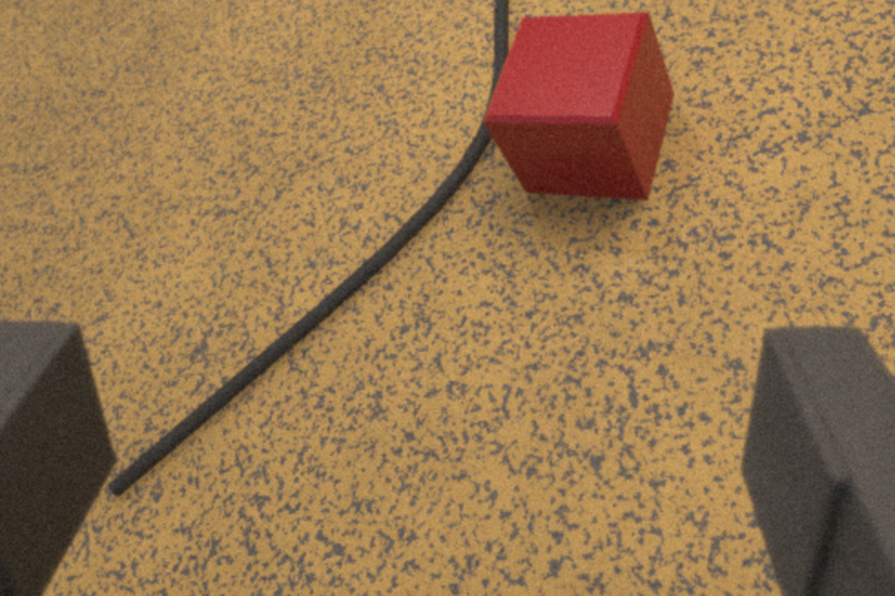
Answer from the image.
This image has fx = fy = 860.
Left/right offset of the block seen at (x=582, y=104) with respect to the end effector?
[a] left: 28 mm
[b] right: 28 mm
b
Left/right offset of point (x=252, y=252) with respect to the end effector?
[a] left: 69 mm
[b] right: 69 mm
a
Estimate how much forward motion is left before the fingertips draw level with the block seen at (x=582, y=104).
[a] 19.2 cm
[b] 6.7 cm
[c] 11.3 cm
c
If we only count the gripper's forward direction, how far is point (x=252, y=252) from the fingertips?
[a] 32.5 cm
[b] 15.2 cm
b
